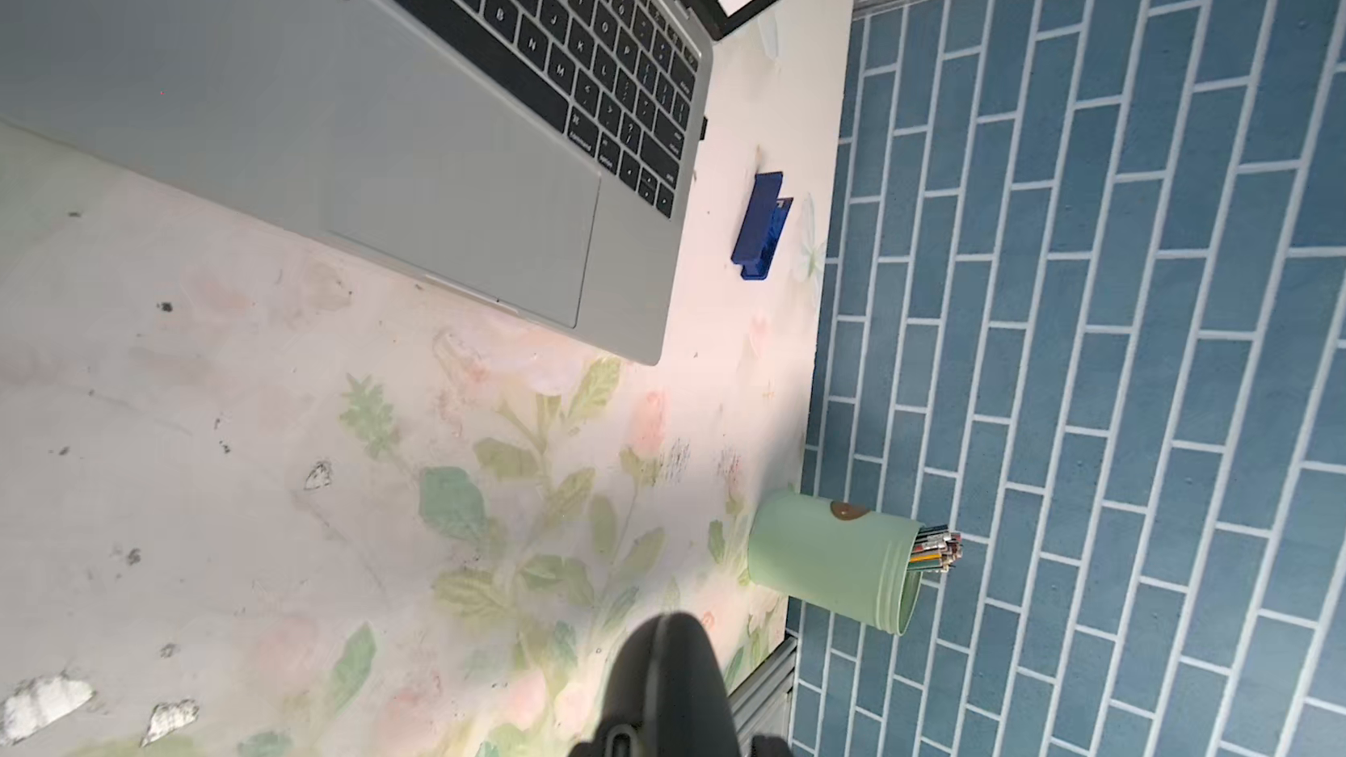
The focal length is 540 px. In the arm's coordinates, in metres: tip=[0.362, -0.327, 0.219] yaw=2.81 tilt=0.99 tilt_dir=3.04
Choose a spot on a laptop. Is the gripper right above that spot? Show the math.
Laptop: pixel (199, 113)
Going straight down, the gripper lands at: (236, 503)
Offset right in the image: about 0.011 m (measured in the arm's xy plane; from this camera angle, the point appears left of the landing spot)
Offset up in the image: about 0.122 m
Image right, in the arm's axes = (cos(yaw), sin(yaw)) = (cos(2.81), sin(2.81)) = (-0.946, 0.326)
Image up, in the arm's axes = (-sin(yaw), cos(yaw)) = (-0.326, -0.946)
Move = offset right * image right + offset up * image up = 0.011 * (-0.946, 0.326) + 0.122 * (-0.326, -0.946) = (-0.050, -0.112) m
New position = tip + move = (0.362, -0.327) + (-0.050, -0.112) = (0.312, -0.439) m
Length of the move = sqrt((-0.050)^2 + (-0.112)^2) = 0.123 m
Lined up (within 0.02 m)? 0.123 >= 0.02, so no
